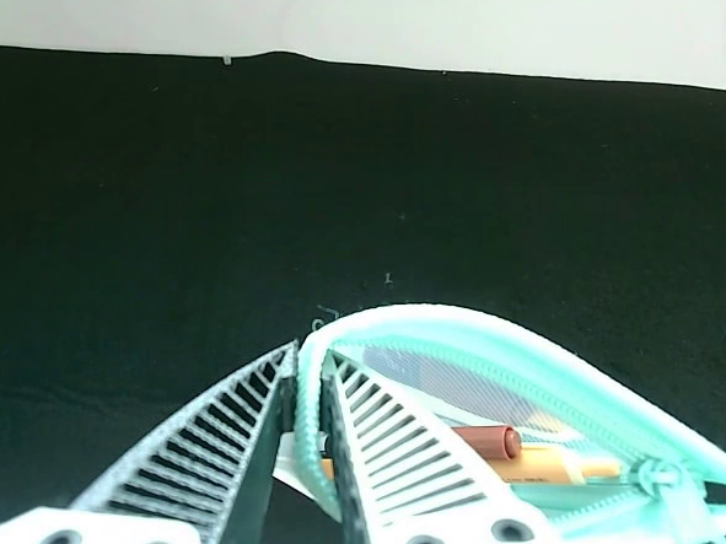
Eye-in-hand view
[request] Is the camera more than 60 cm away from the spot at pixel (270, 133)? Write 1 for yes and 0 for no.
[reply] 0
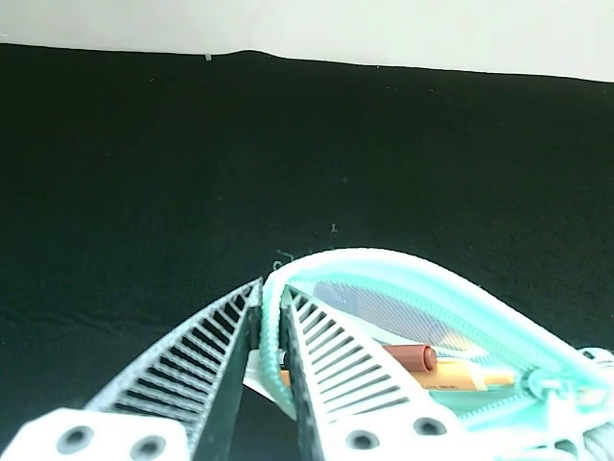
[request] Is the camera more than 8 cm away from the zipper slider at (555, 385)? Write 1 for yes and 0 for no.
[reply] 1
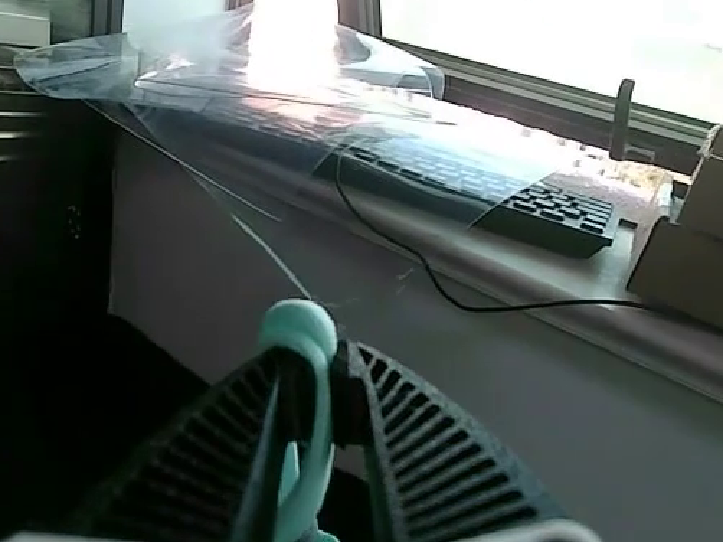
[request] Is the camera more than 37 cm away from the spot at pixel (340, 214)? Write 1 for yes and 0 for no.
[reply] 1
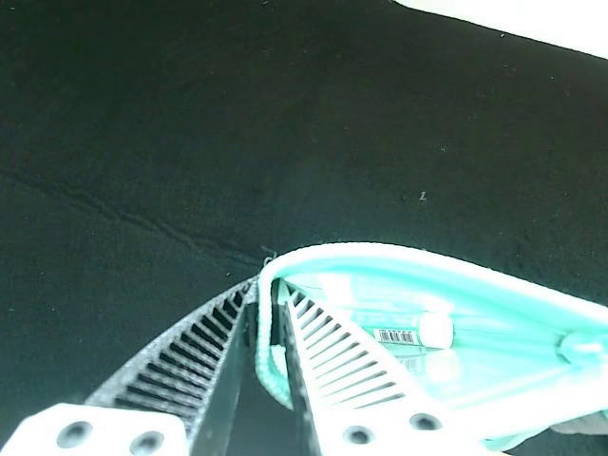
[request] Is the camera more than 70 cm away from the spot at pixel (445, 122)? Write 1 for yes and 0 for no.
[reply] 0
